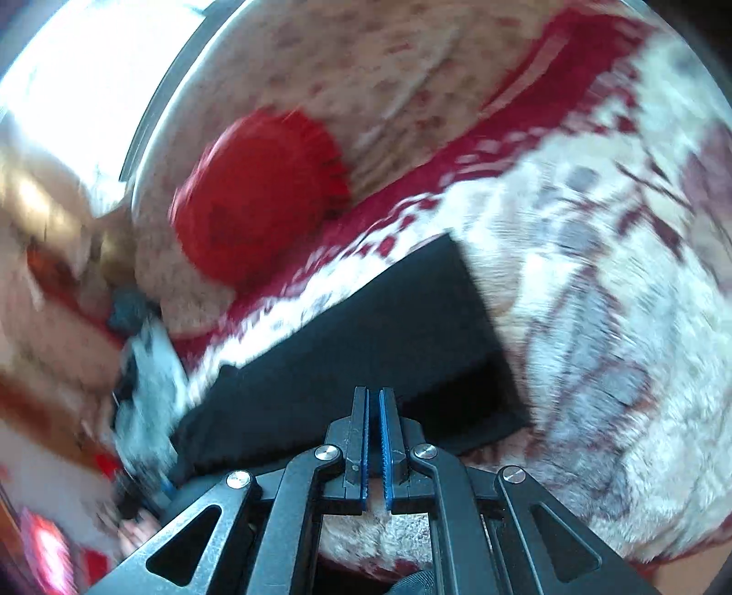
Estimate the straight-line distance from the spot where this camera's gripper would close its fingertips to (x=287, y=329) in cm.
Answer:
20.3

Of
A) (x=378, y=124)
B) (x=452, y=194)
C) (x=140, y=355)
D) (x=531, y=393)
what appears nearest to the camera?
(x=531, y=393)

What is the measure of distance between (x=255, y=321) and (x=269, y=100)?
1.471 ft

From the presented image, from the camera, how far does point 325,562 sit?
0.17m

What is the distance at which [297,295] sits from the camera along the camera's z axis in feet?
1.08

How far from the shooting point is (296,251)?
439 millimetres

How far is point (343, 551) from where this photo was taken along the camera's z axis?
0.525ft

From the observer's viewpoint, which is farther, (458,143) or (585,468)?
(458,143)

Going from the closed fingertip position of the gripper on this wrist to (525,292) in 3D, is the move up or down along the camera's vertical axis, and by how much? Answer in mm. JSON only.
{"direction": "up", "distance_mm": 53}

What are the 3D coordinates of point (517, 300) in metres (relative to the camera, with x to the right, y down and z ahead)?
(0.083, -0.012, 0.142)

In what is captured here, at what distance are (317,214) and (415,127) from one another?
226 millimetres

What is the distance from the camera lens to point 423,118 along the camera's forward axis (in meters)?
0.36

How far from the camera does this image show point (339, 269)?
288 millimetres

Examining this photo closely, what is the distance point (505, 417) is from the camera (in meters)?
0.12

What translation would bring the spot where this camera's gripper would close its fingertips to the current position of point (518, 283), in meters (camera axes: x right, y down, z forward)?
(0.085, -0.059, 0.016)

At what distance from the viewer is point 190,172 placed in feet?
1.78

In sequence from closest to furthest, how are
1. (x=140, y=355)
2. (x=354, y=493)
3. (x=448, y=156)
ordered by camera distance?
(x=354, y=493), (x=448, y=156), (x=140, y=355)

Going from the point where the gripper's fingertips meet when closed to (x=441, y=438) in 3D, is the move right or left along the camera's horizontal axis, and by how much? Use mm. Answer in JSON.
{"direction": "right", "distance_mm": 37}

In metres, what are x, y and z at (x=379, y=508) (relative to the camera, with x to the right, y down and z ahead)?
(0.006, 0.116, 0.150)

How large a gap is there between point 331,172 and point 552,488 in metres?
0.48

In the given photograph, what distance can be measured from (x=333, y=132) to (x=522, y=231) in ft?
1.36

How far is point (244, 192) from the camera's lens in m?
0.41

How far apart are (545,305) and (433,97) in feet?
1.34

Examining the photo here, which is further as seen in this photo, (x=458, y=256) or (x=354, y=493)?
(x=458, y=256)

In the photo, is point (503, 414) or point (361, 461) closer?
point (361, 461)

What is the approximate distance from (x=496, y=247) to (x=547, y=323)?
0.06 meters

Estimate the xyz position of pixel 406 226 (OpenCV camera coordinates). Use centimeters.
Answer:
(3.4, -8.6, 24.3)
